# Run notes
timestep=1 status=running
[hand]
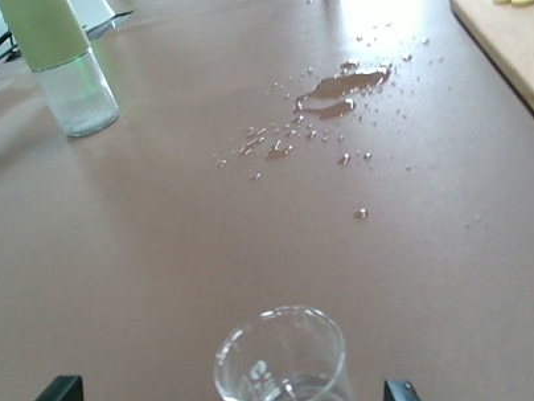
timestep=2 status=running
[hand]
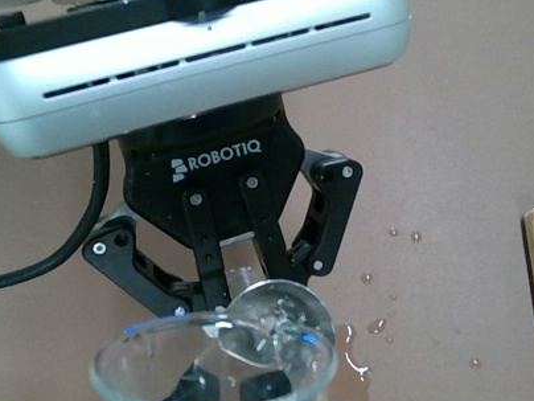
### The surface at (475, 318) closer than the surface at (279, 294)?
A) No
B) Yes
A

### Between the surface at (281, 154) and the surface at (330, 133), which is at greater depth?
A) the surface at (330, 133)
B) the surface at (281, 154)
A

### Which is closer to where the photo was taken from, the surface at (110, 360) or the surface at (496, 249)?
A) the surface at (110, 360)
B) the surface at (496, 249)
A

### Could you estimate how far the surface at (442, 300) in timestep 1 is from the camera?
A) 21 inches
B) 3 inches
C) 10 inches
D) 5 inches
C

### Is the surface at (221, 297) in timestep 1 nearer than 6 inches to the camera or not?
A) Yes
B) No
B

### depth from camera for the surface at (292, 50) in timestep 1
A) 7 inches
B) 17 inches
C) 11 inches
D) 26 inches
D

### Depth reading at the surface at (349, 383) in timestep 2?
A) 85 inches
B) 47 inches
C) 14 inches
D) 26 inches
C

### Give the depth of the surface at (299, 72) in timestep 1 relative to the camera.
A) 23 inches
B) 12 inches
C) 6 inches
A

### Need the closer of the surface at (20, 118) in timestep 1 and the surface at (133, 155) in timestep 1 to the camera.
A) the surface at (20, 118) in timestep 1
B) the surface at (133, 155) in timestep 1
B

